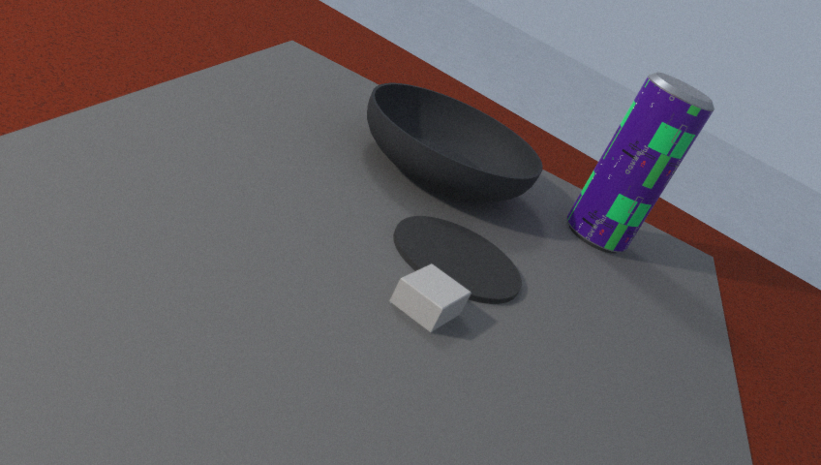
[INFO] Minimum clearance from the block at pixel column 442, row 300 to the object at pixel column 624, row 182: 202 millimetres
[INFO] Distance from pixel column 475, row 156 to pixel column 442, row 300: 254 millimetres
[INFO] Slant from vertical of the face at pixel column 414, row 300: 0°
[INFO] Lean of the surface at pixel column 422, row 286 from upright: 89°
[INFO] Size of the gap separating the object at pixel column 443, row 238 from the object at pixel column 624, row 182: 109 millimetres
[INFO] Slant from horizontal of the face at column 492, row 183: 84°
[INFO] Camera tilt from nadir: 65°
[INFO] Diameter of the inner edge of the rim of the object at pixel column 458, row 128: 135 millimetres
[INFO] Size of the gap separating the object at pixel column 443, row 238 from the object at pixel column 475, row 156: 24 millimetres
